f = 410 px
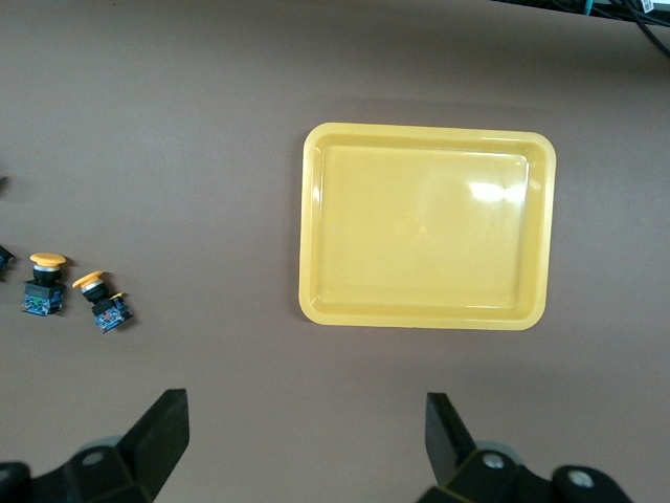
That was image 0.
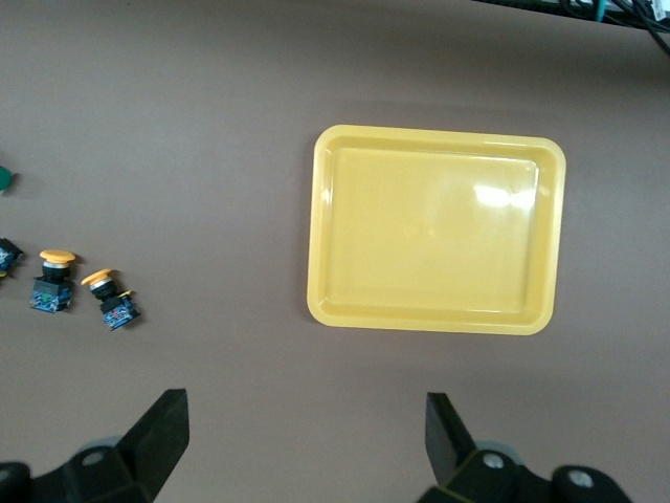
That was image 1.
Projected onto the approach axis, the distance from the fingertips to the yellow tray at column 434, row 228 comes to forty centimetres.
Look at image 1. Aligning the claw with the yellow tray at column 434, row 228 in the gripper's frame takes fifteen centimetres right and five centimetres up.
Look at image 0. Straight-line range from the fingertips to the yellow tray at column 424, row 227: forty-three centimetres.
